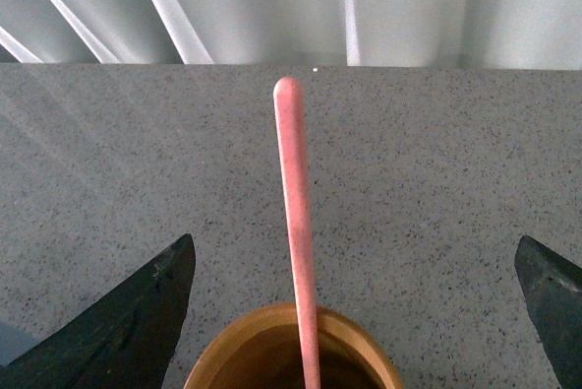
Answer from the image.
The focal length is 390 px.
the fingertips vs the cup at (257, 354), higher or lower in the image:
higher
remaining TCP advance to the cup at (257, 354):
0.8 in
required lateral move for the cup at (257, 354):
left
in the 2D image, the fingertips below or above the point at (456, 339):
above
